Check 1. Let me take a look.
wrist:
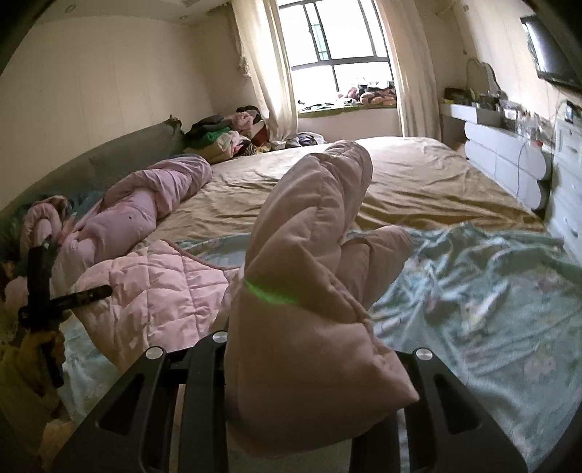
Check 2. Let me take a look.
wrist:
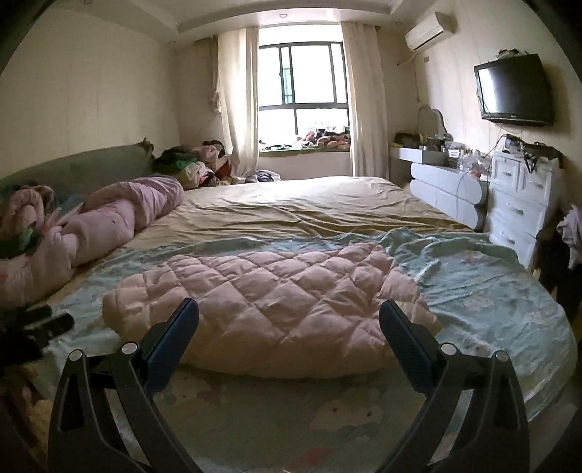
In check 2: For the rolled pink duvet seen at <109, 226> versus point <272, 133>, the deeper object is point <272, 133>.
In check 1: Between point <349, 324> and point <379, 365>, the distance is 1.7 centimetres.
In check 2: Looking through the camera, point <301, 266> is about 41.5 centimetres away.
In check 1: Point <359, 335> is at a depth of 6.4 centimetres.
